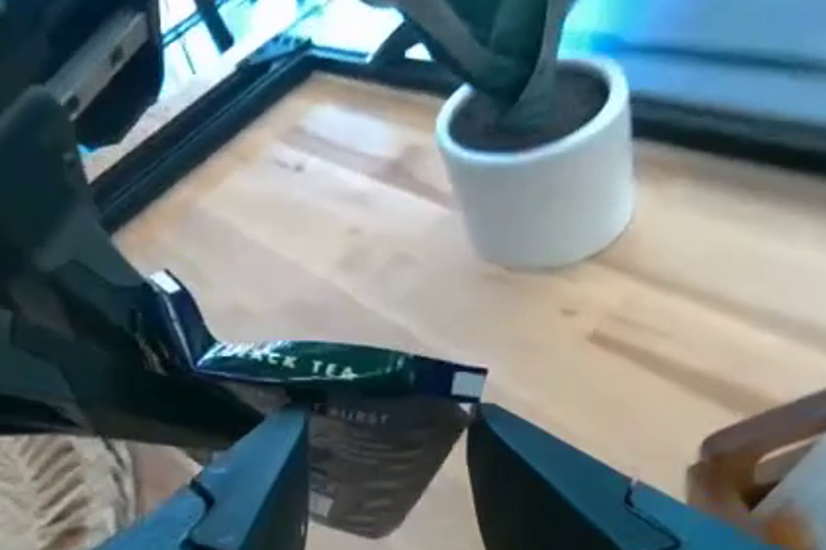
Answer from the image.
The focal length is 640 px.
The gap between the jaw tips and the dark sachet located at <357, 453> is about 0.6 in.
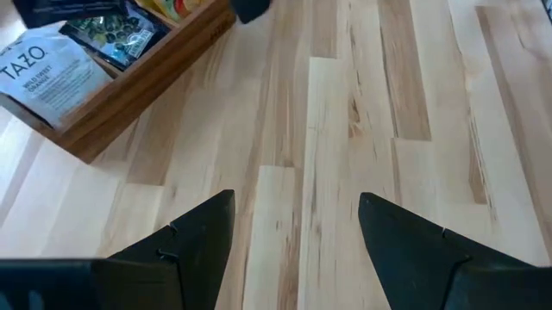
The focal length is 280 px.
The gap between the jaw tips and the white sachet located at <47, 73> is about 9.9 in.
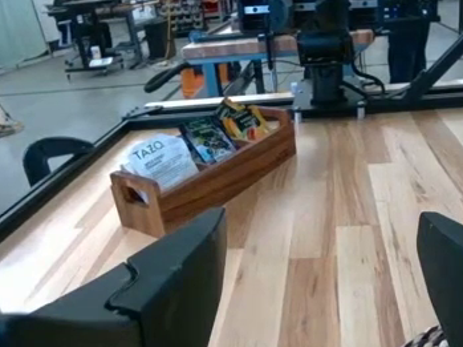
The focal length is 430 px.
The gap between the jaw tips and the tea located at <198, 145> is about 16.8 in.
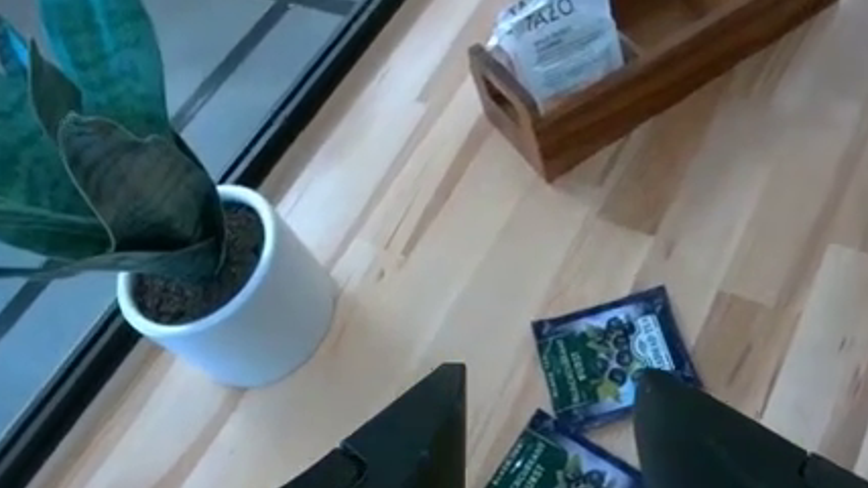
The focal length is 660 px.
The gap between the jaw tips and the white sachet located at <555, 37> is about 12.7 in.
